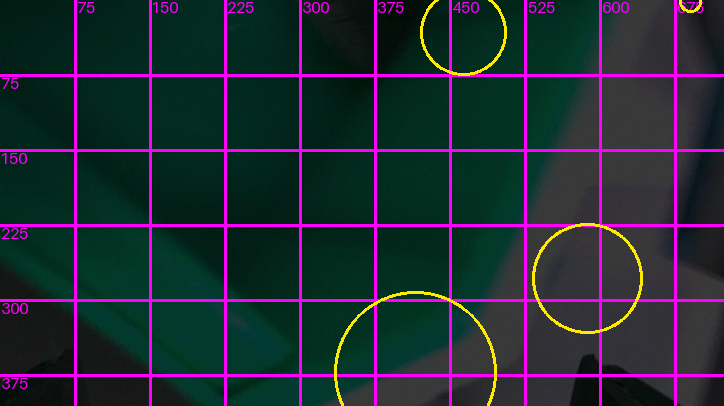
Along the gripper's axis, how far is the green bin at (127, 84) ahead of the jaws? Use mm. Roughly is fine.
89
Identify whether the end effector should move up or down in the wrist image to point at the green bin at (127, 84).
up
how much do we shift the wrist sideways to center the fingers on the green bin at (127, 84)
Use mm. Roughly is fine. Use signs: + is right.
-53
